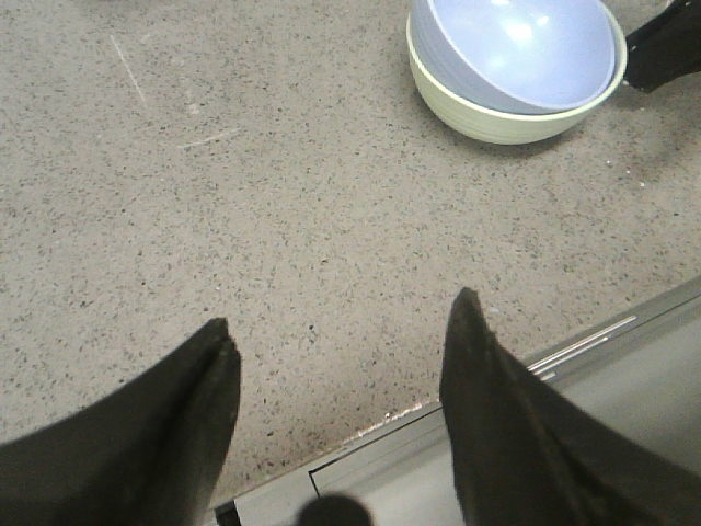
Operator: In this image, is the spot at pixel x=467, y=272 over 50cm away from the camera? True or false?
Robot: false
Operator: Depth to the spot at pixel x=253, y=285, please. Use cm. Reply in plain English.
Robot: From the viewpoint of this photo, the spot at pixel x=253, y=285 is 30.9cm away.
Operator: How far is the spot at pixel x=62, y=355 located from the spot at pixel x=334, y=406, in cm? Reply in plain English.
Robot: The 3D distance between the spot at pixel x=62, y=355 and the spot at pixel x=334, y=406 comes to 14.7cm.
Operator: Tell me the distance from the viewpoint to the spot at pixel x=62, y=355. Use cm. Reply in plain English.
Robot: From where the picture was taken, the spot at pixel x=62, y=355 is about 28.8cm away.
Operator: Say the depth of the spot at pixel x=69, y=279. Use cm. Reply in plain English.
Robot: The spot at pixel x=69, y=279 lies at roughly 30.8cm from the camera.
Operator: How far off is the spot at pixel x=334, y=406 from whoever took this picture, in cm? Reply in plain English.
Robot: The camera depth at the spot at pixel x=334, y=406 is 27.8cm.
